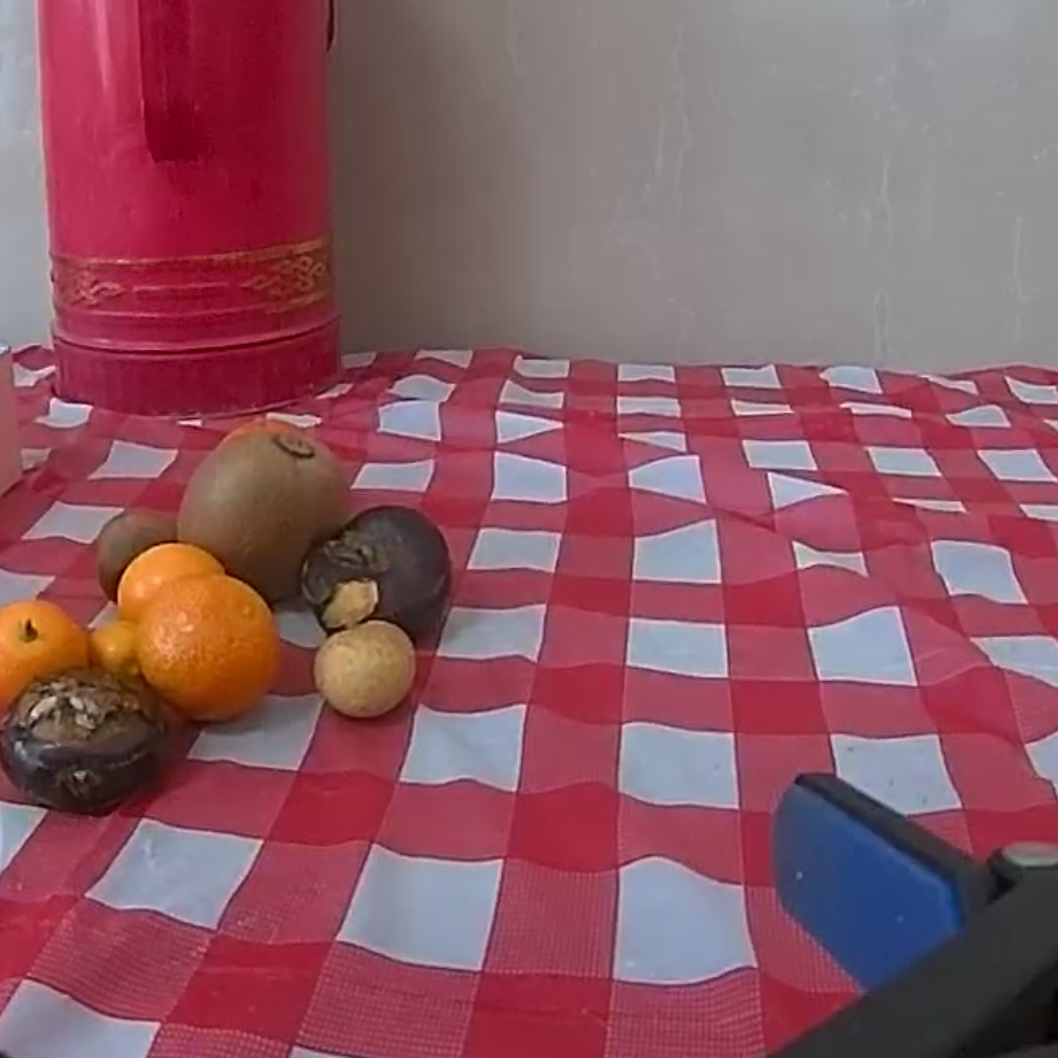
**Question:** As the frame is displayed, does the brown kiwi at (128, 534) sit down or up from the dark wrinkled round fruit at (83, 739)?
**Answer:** Up.

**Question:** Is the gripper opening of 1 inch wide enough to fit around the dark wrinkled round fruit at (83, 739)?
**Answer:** No.

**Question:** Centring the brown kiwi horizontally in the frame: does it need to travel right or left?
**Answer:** Right.

